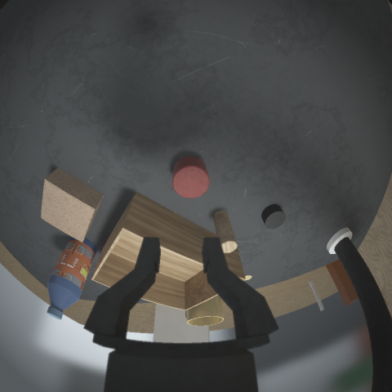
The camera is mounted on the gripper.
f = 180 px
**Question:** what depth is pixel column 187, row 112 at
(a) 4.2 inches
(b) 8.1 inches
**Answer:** (b)

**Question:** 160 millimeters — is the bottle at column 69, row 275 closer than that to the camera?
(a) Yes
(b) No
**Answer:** (b)

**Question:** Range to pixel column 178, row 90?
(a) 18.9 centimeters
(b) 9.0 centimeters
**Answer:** (a)

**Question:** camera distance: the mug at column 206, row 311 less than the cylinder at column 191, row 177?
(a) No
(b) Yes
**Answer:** (a)

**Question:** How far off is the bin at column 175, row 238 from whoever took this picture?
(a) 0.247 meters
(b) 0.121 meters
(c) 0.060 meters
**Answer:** (a)

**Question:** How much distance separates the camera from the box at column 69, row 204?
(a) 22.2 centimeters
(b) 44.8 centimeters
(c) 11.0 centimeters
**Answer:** (a)

